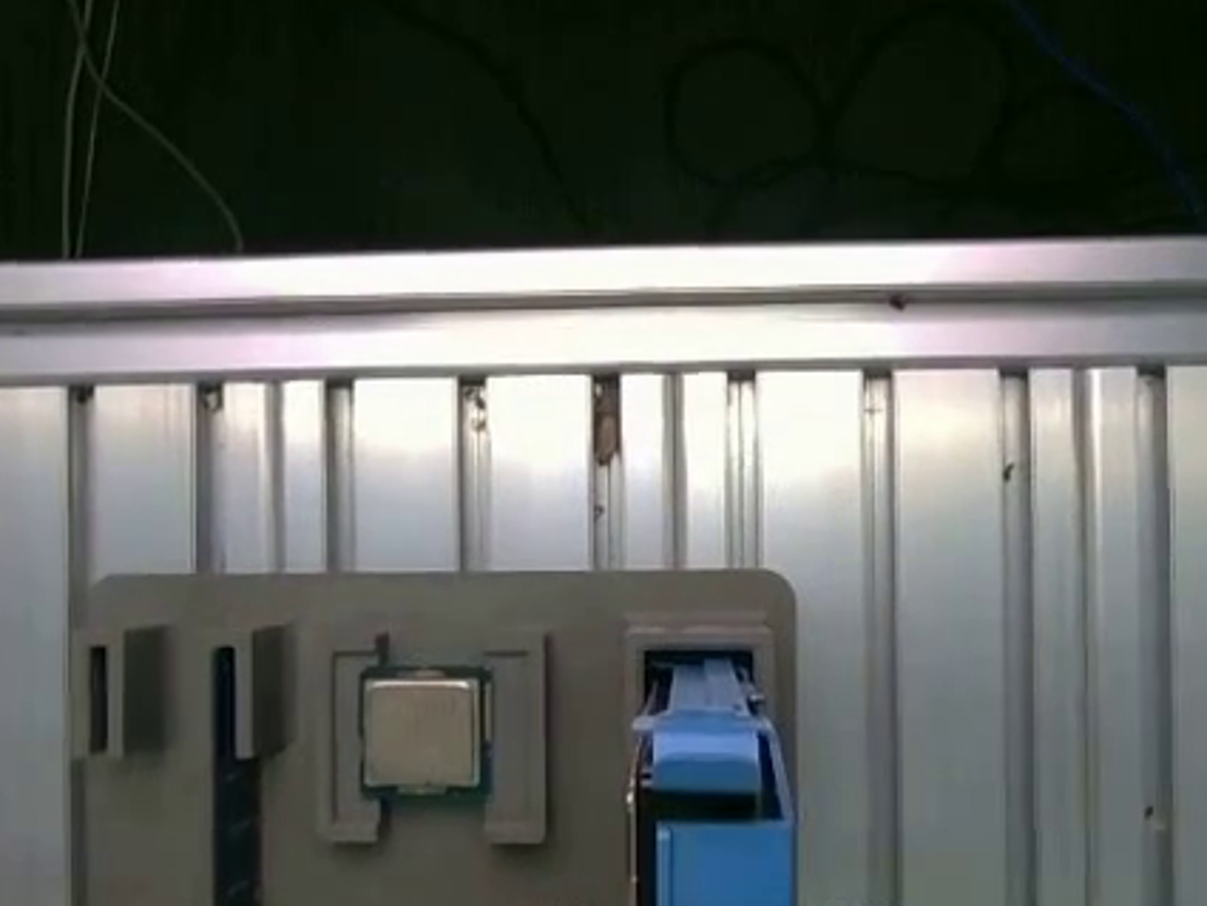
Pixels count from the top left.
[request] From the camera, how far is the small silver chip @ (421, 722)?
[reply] The small silver chip @ (421, 722) sits about 31.2 centimetres away.
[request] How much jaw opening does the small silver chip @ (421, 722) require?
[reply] Best guess: 3.3 centimetres.
